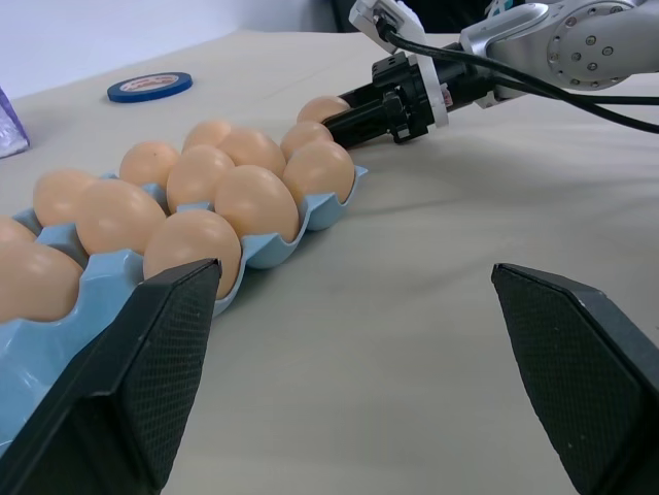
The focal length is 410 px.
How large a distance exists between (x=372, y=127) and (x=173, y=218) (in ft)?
0.589

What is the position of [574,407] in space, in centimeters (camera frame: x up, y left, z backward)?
(-2.8, -4.4, -7.0)

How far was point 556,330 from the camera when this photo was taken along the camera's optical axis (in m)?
0.076

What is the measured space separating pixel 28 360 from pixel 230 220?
0.097 m

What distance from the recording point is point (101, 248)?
0.188 m

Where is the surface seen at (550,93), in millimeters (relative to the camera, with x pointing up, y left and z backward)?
(104, -149, -268)

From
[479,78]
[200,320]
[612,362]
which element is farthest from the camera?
[479,78]

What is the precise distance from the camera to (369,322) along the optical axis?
19.5cm

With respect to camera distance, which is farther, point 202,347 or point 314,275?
point 314,275

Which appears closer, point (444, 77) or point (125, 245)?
point (125, 245)

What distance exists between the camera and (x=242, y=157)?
0.248 meters

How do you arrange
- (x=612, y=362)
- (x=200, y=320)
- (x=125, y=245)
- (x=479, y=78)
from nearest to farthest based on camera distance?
(x=612, y=362)
(x=200, y=320)
(x=125, y=245)
(x=479, y=78)

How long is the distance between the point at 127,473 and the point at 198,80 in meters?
0.632

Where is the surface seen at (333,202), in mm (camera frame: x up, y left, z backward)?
(26, -3, -231)

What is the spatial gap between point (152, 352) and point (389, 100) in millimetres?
269

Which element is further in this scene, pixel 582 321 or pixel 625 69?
pixel 625 69

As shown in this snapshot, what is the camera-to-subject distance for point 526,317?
0.088 meters

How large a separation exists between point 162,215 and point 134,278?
1.66 inches

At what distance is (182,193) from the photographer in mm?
218

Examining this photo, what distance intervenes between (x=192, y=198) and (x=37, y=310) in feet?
0.289

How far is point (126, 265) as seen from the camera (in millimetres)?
175

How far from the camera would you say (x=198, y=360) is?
0.087 metres

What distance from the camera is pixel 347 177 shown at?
0.770 feet
